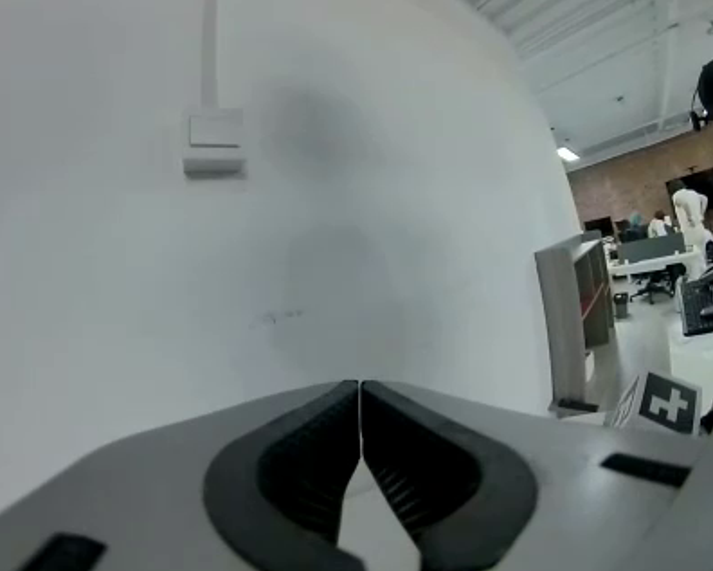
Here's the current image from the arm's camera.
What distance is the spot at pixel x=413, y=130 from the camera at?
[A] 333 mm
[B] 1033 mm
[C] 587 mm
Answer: [C] 587 mm
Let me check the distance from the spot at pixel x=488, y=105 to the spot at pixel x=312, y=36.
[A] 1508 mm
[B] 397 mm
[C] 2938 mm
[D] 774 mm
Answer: [D] 774 mm
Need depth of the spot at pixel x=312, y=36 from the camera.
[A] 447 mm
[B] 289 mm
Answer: [A] 447 mm
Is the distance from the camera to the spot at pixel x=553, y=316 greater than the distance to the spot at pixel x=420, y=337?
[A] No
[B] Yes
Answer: [B] Yes
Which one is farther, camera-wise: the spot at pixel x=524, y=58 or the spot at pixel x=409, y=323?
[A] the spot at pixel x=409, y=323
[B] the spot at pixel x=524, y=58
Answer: [B] the spot at pixel x=524, y=58
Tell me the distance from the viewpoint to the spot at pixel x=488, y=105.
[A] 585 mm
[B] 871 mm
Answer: [B] 871 mm
